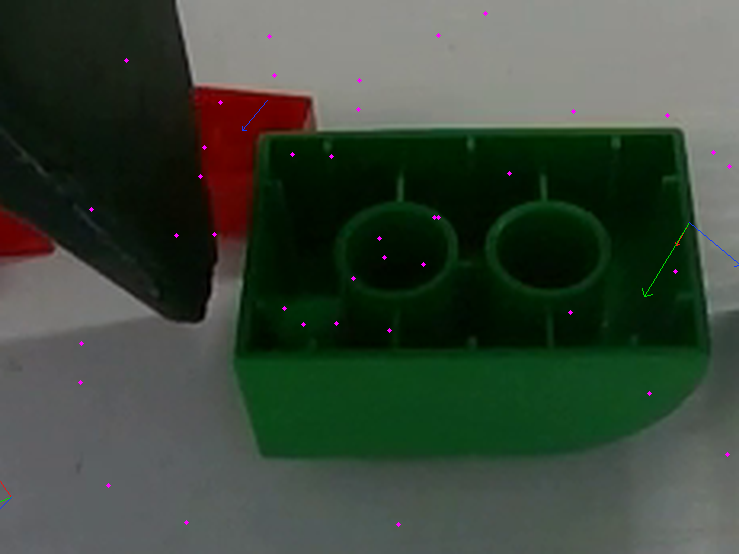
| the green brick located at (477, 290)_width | 0.046 m |
